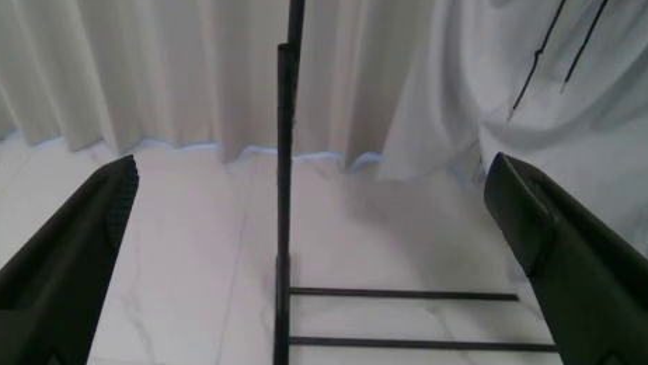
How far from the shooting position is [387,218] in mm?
1472

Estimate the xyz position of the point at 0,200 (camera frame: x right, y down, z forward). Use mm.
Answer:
(-1032, 57, 1347)

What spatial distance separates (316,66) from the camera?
4.640ft

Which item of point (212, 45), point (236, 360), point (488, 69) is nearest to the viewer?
point (488, 69)

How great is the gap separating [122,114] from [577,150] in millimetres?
1321

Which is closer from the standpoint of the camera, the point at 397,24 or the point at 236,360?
the point at 236,360

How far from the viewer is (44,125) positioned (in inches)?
59.58

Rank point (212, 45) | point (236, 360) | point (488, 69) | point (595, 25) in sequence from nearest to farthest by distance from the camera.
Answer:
point (595, 25) → point (488, 69) → point (236, 360) → point (212, 45)

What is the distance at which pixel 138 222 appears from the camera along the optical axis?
1346 mm

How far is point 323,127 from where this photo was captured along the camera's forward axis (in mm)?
1581

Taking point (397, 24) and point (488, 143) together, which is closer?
point (488, 143)

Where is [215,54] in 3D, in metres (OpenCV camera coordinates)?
(-0.317, -0.374, 1.304)

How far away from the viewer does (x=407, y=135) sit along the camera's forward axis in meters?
0.952

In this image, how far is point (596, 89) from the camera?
65.0cm

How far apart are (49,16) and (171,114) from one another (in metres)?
0.461

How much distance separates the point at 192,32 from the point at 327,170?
63.7 centimetres

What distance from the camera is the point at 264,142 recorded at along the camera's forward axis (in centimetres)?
163.0

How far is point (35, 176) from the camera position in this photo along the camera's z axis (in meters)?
1.439

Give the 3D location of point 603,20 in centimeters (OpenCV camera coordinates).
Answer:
(35.1, -20.5, 61.0)

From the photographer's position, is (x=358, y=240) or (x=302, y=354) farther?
(x=358, y=240)

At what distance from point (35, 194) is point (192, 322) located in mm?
723

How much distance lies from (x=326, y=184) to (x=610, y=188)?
957mm

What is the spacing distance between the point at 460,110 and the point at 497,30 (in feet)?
0.481
